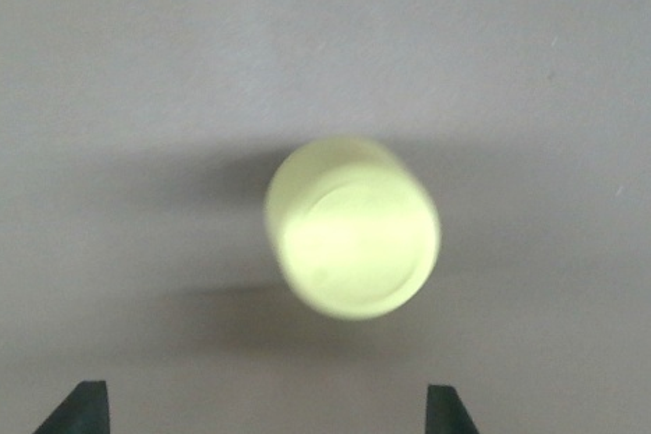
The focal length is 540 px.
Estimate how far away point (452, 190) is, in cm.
27.5
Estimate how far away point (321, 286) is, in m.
0.192
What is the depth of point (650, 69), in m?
0.270
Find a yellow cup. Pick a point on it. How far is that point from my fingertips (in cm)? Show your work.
Where the fingertips would meet: at (273, 398), depth ≈ 16.4 cm
Yellow cup: at (354, 226), depth ≈ 18.7 cm
Forward = object depth − fingertip depth = 18.7 − 16.4 = 2.3 cm
Right of the fingertips ≈ 2.7 cm
Down from the fingertips ≈ -5.1 cm
Straight-line distance = √(forward² + right² + down²) = √(2.3² + 2.7² + (-5.1)²) = 6.2 cm
